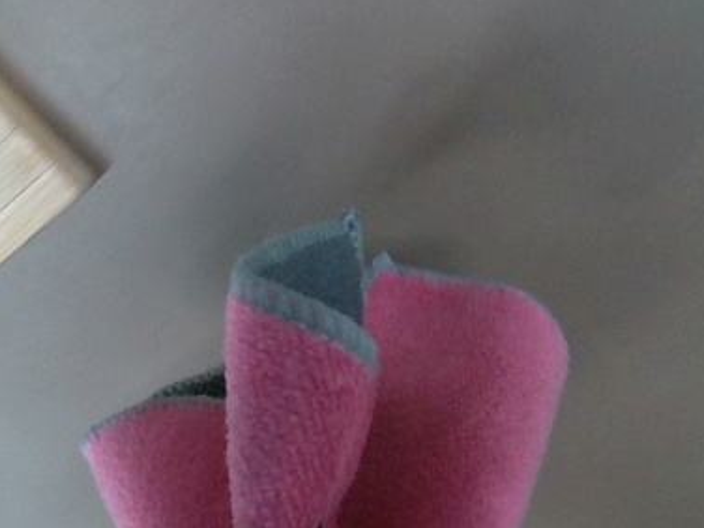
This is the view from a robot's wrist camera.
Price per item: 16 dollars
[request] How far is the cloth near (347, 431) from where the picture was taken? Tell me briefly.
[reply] 0.134 m.
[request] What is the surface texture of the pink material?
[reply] Soft and fuzzy
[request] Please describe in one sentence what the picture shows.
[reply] A folded pink cloth with grey edging is seen in front of a plain greyish surface, with the corner of a light wooden object at the left.
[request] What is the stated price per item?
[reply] 16 dollars
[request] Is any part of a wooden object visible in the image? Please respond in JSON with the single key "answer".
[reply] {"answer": "yes"}
